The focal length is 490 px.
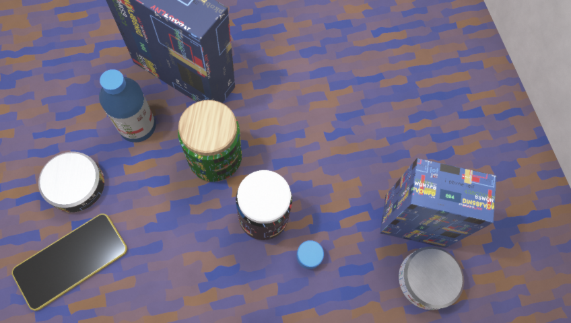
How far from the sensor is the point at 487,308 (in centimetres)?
70.5

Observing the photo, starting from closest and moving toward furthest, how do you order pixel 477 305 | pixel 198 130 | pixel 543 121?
pixel 198 130 < pixel 477 305 < pixel 543 121

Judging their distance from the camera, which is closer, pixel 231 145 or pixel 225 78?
pixel 231 145

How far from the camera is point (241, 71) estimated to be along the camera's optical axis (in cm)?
82.0

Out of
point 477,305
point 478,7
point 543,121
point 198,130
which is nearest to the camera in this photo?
point 198,130

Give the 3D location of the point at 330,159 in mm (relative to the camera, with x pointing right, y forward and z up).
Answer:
(71, 774, 4)

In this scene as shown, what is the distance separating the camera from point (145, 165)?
755mm

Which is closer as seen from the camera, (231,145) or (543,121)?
(231,145)

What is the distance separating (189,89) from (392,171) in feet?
1.122

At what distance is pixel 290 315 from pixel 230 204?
18.4 centimetres

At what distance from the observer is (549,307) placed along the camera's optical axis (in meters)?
0.710

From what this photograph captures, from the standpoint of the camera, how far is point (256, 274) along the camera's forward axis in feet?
2.315

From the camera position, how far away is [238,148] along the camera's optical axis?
69.0 centimetres

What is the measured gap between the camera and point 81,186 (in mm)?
702

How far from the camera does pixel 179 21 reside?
0.606 meters

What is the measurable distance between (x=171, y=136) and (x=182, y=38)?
19.3 cm

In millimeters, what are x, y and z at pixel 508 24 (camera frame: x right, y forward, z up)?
(381, 842, 234)

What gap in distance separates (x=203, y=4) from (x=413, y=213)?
37.1 centimetres

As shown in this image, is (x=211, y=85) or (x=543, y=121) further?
(x=543, y=121)

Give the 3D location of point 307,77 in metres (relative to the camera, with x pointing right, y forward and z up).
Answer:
(0.037, 0.822, 0.140)

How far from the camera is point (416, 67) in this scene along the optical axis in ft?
2.756

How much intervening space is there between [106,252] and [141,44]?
305 millimetres

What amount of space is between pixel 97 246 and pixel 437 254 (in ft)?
1.576
